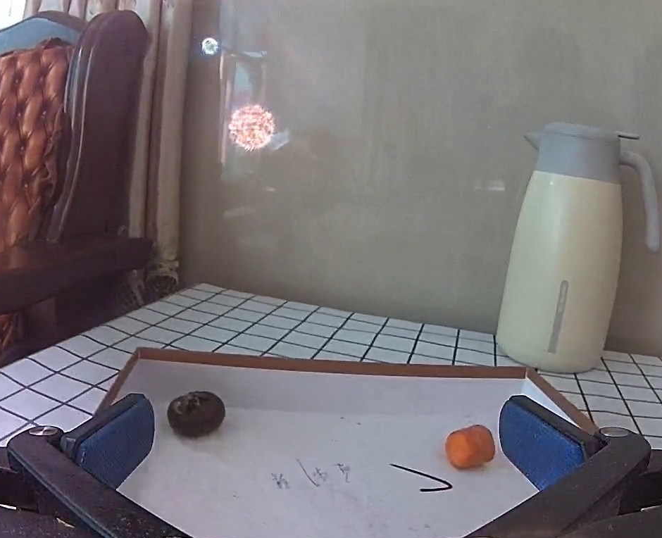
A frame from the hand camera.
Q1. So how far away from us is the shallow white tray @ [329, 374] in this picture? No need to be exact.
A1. 41 cm.

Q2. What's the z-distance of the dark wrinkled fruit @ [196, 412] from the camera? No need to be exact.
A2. 36 cm.

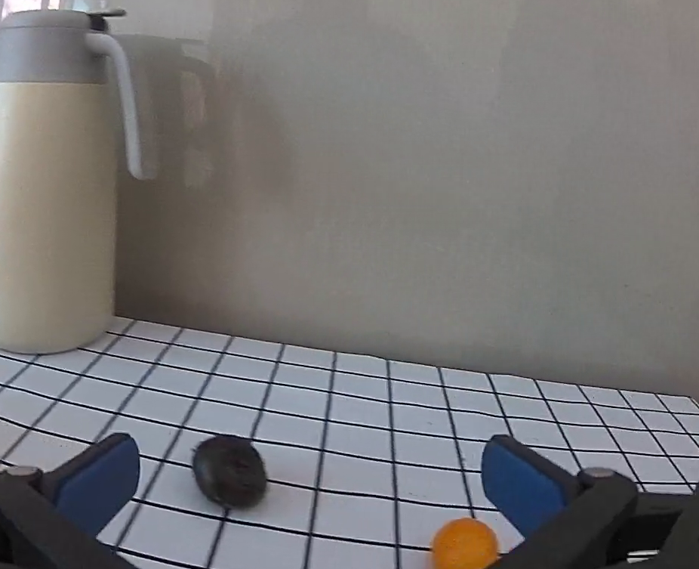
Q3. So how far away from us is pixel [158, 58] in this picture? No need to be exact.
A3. 47 cm.

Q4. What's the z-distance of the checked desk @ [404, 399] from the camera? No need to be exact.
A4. 43 cm.

